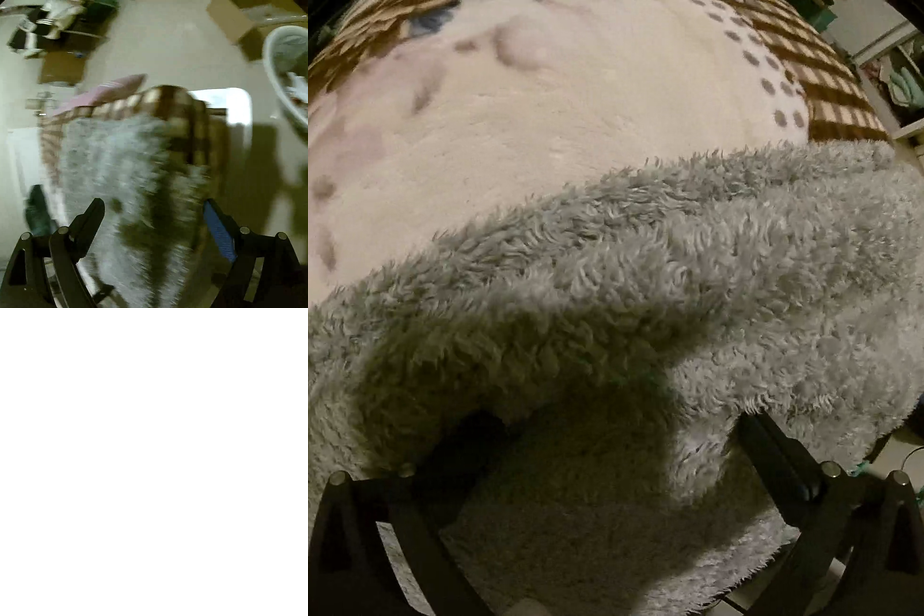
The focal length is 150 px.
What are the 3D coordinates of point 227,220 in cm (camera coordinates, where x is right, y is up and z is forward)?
(4.7, -4.2, 7.9)

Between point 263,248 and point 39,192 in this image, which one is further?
point 39,192

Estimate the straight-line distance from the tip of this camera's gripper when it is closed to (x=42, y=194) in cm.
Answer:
187.5

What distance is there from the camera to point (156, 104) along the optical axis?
12.4 cm

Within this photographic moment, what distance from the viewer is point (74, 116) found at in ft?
0.747

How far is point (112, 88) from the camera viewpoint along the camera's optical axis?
25.9 cm

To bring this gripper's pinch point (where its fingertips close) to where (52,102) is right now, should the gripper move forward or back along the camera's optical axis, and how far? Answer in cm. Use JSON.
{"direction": "forward", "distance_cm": 114.4}

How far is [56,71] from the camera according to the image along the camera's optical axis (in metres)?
1.160

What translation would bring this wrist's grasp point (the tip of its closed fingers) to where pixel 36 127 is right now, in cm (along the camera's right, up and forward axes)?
(-148.8, 39.2, 124.1)

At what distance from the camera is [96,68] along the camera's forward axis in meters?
1.193

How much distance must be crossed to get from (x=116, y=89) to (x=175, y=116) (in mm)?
194

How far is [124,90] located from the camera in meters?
0.275

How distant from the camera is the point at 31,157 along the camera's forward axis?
1.369 metres

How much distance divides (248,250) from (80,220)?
101mm

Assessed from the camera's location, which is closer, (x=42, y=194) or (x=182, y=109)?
(x=182, y=109)

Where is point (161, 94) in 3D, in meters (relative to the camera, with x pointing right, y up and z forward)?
(0.007, 0.053, 0.123)

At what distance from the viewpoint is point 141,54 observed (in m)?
0.789

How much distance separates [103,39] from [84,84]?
0.576 metres

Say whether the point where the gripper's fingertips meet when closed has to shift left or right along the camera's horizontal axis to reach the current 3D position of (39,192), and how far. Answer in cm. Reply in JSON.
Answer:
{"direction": "left", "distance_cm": 143.2}

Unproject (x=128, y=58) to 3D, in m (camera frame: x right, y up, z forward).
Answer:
(-0.185, 0.686, 0.871)

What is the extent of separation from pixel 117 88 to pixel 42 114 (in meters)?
1.517

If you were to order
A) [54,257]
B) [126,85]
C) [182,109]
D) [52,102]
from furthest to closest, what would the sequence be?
[52,102], [126,85], [182,109], [54,257]

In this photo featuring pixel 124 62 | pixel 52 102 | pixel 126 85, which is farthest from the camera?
pixel 52 102

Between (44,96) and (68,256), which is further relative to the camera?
(44,96)

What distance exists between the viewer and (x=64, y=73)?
4.103 ft

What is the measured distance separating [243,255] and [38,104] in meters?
2.077

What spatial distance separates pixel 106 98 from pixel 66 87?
165.4 cm
